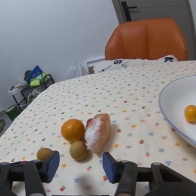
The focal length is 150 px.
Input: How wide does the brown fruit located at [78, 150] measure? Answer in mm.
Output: 25 millimeters
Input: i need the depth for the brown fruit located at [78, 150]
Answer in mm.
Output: 201 millimeters
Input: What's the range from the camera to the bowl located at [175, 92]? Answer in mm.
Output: 224 millimeters
